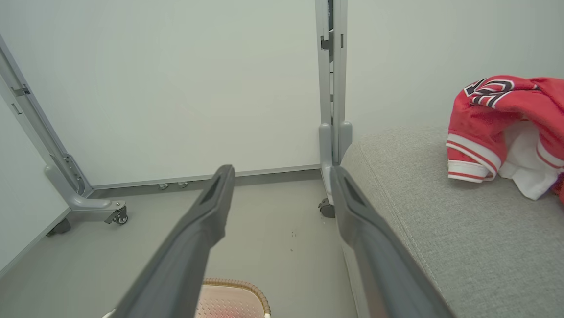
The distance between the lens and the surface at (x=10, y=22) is 61.7 cm.
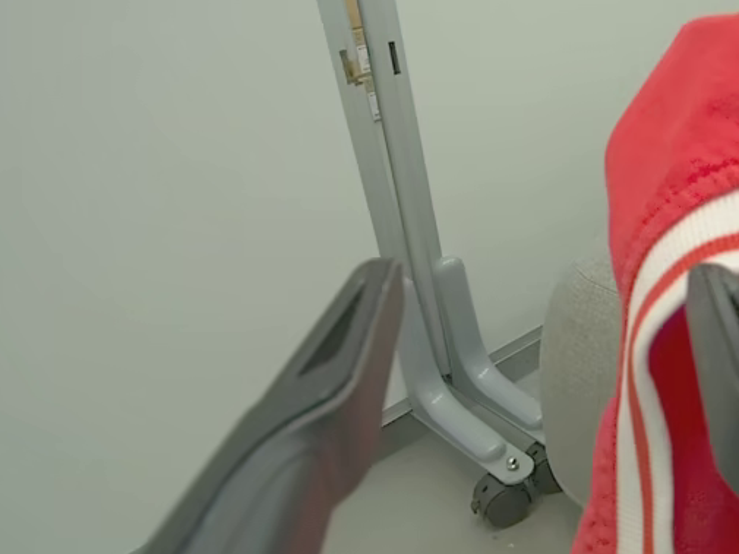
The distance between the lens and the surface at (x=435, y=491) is 84.1 cm.
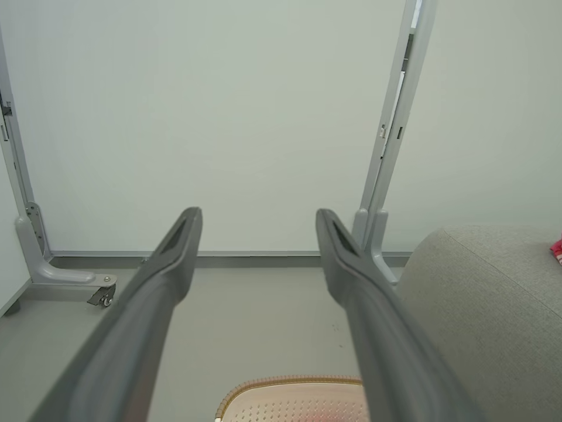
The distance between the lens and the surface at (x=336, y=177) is 86.4 cm.
